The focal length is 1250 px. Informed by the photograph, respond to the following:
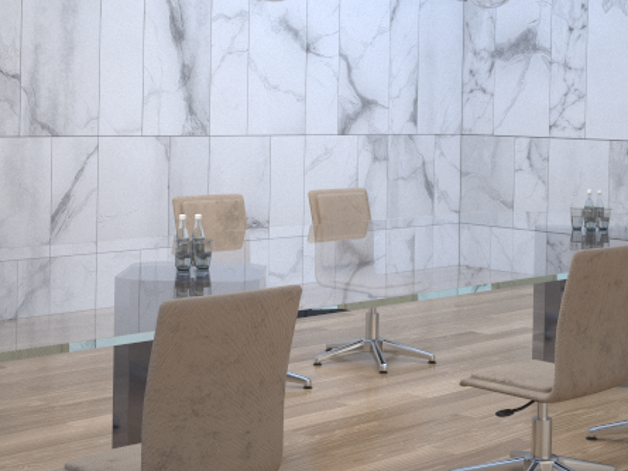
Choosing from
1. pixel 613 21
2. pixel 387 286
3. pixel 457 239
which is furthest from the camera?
pixel 613 21

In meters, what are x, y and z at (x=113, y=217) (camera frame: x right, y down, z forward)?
(-1.43, -0.13, 9.04)

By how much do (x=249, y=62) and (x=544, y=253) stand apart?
450 cm

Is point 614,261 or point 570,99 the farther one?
point 570,99

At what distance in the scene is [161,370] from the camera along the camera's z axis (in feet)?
10.9

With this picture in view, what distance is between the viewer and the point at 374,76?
10.8 meters

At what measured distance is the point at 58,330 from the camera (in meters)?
3.70

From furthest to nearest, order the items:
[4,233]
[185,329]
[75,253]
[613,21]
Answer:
[613,21] → [4,233] → [75,253] → [185,329]

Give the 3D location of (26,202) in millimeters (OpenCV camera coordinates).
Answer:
(-1944, -229, 8545)

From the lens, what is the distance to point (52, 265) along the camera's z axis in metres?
5.12

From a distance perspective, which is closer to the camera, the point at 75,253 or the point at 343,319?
the point at 75,253

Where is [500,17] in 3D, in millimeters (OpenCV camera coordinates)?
(1694, -1978, 11209)

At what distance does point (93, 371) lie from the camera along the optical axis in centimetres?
708

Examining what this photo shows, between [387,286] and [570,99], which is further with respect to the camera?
[570,99]

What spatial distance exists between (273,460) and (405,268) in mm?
1677

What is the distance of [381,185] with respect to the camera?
10944 millimetres

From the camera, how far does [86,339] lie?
3580mm

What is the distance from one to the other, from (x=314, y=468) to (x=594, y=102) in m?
6.14

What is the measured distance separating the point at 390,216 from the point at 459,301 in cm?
153

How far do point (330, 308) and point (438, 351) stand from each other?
3654mm

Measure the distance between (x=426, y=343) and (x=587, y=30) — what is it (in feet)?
12.7

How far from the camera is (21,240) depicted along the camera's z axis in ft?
28.0

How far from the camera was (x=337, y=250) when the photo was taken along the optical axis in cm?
580
